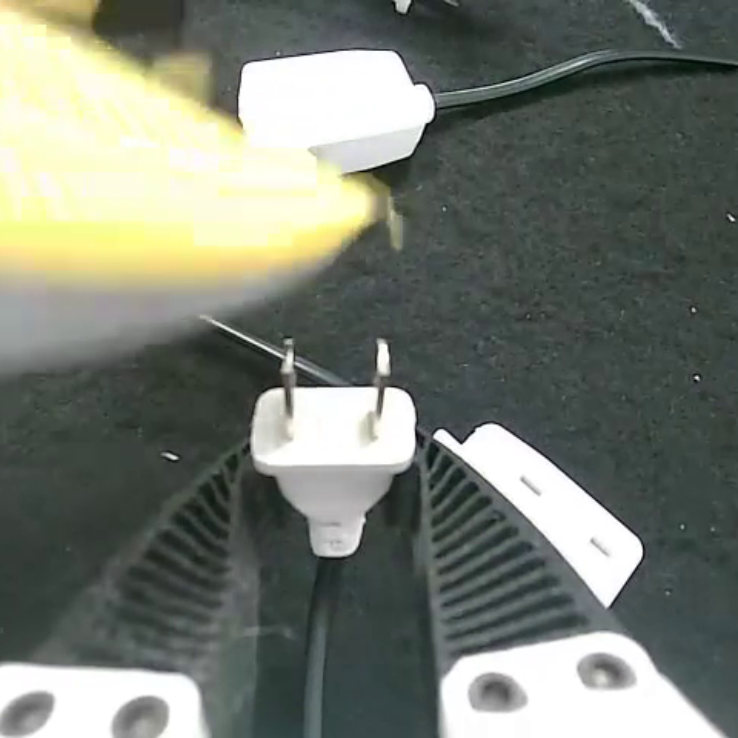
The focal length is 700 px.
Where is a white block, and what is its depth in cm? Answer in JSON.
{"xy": [545, 509], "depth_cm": 17.0}
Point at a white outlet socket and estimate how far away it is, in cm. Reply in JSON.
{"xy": [332, 105], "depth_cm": 19.3}
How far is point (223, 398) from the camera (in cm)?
18.2
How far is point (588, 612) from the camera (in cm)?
8.4
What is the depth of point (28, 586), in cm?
15.9
